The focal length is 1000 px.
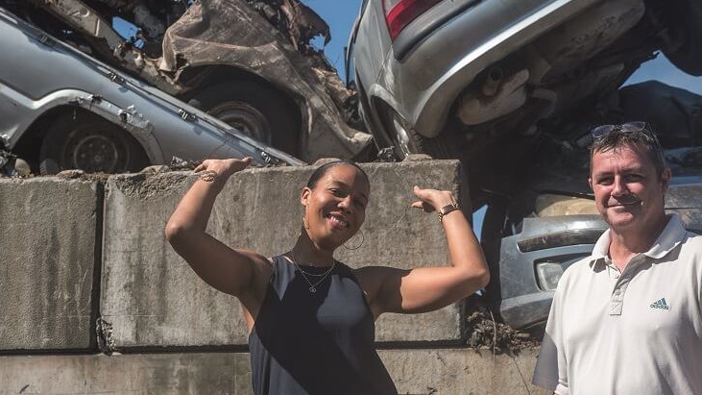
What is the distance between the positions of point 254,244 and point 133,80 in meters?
1.98

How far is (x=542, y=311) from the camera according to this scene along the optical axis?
4121 millimetres

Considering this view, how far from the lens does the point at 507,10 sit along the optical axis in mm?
4486

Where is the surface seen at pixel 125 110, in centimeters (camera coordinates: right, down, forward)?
(-131, -51, 578)

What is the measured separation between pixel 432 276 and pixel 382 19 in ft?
8.01

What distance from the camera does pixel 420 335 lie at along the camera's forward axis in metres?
4.18

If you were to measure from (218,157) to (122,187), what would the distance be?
1.32 m

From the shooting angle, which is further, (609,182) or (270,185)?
(270,185)

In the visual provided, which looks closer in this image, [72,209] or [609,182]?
[609,182]

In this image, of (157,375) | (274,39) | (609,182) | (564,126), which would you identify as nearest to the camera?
(609,182)

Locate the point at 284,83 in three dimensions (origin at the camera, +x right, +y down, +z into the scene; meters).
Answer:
(-0.41, -0.70, 6.12)

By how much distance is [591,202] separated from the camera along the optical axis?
4.30 meters

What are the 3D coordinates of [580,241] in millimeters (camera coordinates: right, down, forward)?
(954, 184, 4165)

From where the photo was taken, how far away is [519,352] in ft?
13.5

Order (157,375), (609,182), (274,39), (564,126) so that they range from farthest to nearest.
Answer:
(274,39) → (564,126) → (157,375) → (609,182)

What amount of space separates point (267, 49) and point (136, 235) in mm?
2045

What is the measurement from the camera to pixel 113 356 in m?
4.37

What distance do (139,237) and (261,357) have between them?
2.15m

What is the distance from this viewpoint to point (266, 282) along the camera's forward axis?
8.49 feet

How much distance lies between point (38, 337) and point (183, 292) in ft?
2.28

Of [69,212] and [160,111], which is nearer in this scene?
[69,212]

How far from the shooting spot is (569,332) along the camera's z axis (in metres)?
2.30

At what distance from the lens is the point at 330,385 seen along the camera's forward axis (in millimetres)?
2385
